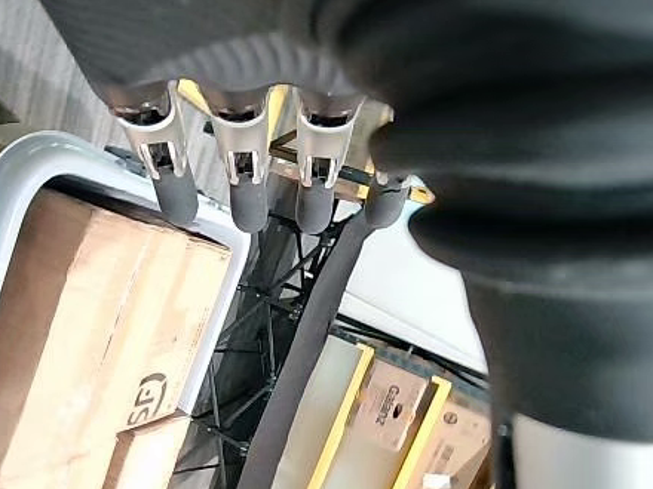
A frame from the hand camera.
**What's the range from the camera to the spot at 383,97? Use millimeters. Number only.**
70

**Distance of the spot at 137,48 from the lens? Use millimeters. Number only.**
82

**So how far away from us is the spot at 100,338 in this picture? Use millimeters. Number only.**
388

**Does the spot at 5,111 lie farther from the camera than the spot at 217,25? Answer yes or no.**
Yes

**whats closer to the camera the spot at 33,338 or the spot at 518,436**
spot at 518,436

